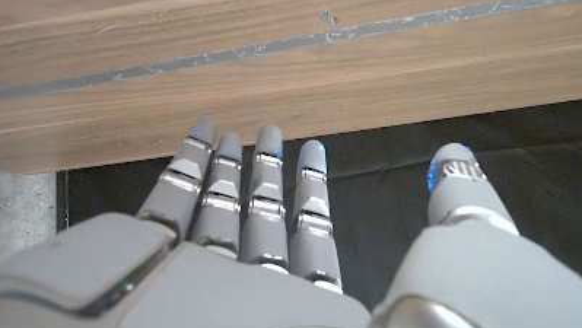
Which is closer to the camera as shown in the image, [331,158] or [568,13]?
[568,13]

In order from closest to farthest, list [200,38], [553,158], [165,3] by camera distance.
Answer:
[165,3]
[200,38]
[553,158]

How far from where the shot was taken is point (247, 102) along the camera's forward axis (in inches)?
19.10

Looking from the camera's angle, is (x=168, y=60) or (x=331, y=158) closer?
(x=168, y=60)

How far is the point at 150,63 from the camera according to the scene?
0.389m

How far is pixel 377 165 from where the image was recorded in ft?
1.887

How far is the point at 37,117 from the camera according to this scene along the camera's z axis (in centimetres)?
47.2

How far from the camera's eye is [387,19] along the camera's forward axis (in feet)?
1.178

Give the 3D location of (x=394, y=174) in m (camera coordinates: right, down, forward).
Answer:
(0.182, 0.018, 0.566)

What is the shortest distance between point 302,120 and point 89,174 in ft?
1.536

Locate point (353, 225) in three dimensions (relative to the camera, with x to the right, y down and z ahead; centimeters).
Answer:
(10.9, 9.9, 55.3)

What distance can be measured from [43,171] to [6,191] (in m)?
0.073

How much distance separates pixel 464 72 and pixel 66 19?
0.479 metres

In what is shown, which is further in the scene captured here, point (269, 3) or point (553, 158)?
point (553, 158)

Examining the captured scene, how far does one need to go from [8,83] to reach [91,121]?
0.351ft

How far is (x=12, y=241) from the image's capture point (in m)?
0.629

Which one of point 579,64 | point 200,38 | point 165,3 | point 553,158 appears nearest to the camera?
point 165,3

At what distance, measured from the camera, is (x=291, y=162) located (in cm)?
61.0

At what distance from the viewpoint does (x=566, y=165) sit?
1.743ft

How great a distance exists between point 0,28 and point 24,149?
0.309 meters

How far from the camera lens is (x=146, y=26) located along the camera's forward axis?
0.340m

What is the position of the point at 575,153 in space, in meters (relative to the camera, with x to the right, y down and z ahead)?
(0.479, -0.015, 0.539)

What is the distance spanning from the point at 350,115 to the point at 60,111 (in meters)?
0.430
